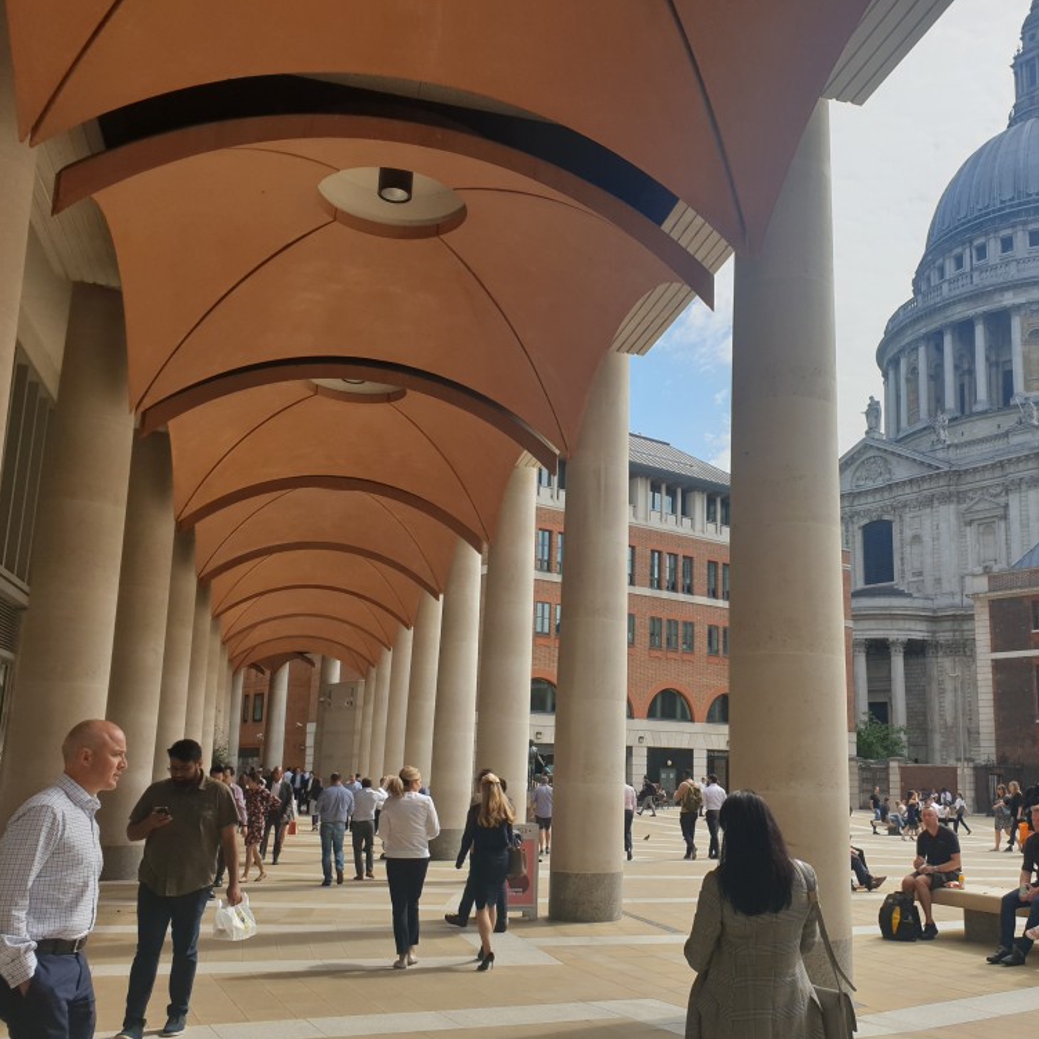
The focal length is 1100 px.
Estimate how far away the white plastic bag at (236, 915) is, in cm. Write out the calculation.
Edges: (243, 896), (243, 940)
Real size ≈ 28.3 cm
Size in pixels = 940 - 896 = 44 px
Distance = focal length * real size / size in pixels = 1100 * 28.3 / 44 = 707.5 cm
